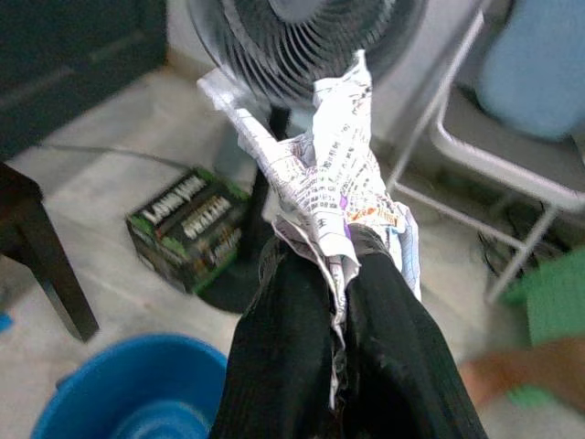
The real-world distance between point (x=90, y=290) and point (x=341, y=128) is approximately 87 cm.
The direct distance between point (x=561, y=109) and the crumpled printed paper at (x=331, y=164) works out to 102 cm.
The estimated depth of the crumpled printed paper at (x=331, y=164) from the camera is 9 cm.
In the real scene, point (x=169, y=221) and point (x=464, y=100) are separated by 78 cm, point to point.
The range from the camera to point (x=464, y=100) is 95 cm.
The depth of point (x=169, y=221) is 79 cm.
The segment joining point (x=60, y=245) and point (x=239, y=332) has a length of 59 cm.
